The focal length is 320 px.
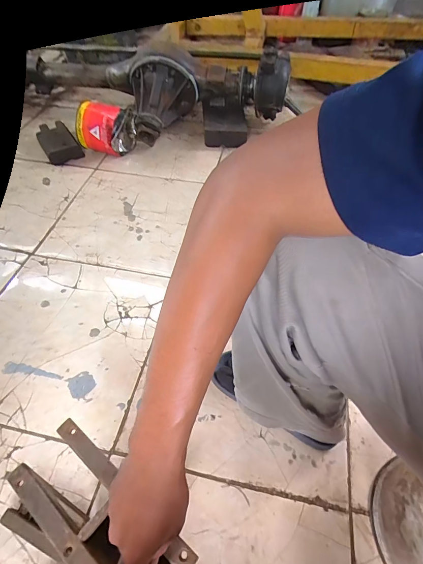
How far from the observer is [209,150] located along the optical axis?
1.110 m

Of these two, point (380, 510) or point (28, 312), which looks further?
point (28, 312)

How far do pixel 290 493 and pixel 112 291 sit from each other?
0.548m

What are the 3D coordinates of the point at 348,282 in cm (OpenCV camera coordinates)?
(10.4, 0.0, 24.8)

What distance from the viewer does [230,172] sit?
0.216m

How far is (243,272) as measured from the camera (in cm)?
22.4

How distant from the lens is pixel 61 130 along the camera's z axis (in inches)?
44.46

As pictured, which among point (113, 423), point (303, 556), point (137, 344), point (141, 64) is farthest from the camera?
point (141, 64)

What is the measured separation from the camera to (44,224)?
0.906 m

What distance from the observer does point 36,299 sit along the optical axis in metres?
0.754

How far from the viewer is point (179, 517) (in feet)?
0.935

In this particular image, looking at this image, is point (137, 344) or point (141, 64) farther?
point (141, 64)

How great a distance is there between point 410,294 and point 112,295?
648mm

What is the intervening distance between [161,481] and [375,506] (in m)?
0.425

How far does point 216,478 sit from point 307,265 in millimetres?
459

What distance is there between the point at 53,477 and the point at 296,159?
0.618 m

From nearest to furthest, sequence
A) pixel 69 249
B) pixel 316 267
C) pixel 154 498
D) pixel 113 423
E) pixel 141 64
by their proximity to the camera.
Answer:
pixel 316 267 < pixel 154 498 < pixel 113 423 < pixel 69 249 < pixel 141 64

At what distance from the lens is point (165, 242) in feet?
2.878

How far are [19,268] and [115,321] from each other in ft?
1.004

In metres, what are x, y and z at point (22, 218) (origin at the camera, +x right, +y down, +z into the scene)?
(-0.534, -0.179, 0.917)

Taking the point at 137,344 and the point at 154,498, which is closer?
the point at 154,498

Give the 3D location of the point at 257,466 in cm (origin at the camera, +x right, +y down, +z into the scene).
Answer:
(7.8, 31.5, 55.4)

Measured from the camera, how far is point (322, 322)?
0.877ft
